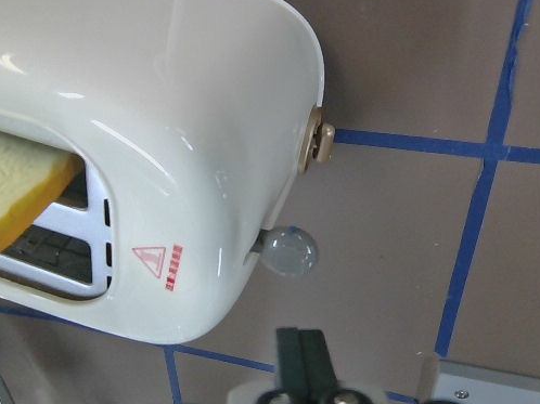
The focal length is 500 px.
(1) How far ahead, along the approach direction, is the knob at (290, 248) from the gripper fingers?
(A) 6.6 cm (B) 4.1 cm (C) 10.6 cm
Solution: (B)
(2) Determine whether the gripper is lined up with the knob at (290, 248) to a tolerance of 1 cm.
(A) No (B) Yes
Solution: (A)
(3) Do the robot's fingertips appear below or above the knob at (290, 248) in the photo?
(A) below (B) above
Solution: (A)
